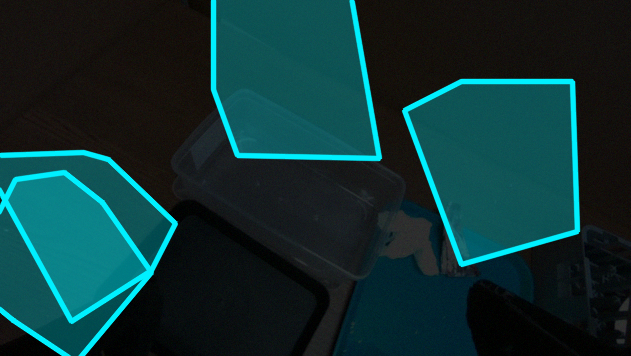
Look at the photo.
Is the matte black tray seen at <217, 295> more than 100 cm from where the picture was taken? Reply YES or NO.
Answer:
NO
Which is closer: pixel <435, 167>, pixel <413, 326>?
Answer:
I'd say pixel <413, 326>.
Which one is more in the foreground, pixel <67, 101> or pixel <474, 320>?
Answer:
Pixel <474, 320>, by the look of it.
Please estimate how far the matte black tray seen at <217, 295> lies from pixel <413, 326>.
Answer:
Roughly 30.8 cm in a straight line.
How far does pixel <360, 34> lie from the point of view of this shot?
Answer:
It's about 61.4 cm away.
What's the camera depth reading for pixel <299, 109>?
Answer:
Approximately 65.8 cm.
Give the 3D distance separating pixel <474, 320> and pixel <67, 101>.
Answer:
approx 68.8 cm
